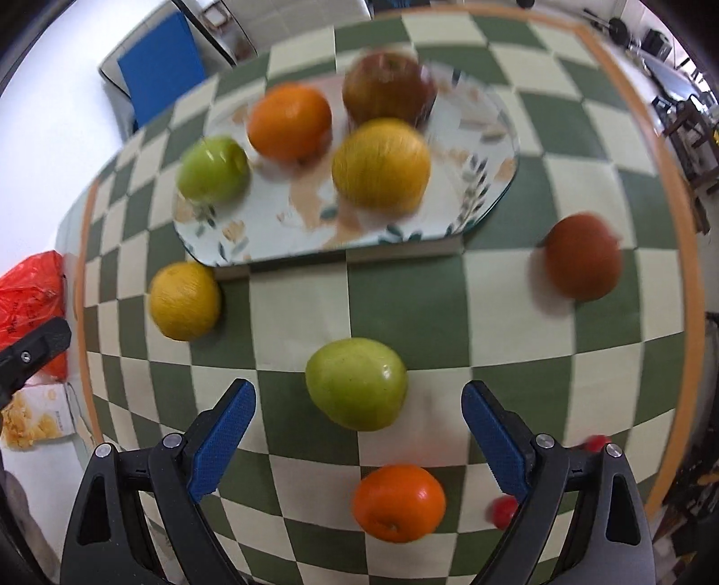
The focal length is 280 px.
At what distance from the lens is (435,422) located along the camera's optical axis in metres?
0.17

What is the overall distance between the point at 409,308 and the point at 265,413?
14.1cm

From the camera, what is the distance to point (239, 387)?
102 mm

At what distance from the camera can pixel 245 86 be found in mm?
225

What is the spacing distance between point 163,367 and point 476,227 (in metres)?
0.32

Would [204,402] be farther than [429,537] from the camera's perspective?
Yes

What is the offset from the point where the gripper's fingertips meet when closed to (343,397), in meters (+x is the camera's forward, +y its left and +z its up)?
(0.011, 0.008, -0.012)

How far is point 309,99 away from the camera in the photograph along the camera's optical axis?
0.15 meters

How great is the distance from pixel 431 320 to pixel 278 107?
178 millimetres

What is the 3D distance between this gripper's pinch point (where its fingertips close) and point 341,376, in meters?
0.02

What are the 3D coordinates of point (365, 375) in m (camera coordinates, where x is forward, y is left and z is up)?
(0.141, -0.004, -0.036)

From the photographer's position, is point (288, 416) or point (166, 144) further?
point (166, 144)

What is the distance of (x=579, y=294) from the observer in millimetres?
124

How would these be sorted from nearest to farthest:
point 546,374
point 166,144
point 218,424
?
point 218,424 → point 546,374 → point 166,144

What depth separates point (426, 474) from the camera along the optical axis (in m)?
0.15

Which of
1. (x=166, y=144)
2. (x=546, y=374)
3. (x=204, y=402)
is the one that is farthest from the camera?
(x=166, y=144)

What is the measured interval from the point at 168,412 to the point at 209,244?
19.2 centimetres

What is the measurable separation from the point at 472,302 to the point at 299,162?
166 mm

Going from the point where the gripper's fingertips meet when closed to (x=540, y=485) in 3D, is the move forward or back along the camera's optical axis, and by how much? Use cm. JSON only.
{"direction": "back", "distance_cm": 8.0}

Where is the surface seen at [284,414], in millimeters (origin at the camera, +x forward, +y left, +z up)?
(201, 57, -85)

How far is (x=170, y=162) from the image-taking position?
248 millimetres

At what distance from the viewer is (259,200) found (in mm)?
202

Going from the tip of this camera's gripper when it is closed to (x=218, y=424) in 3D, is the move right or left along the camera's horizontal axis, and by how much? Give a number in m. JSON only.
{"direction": "left", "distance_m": 0.048}

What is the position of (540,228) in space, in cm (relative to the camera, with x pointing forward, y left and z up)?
(15.9, -12.9, 5.4)

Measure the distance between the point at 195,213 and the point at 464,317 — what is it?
235 millimetres

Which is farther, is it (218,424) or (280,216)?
(280,216)

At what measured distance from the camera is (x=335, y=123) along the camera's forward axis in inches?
7.37
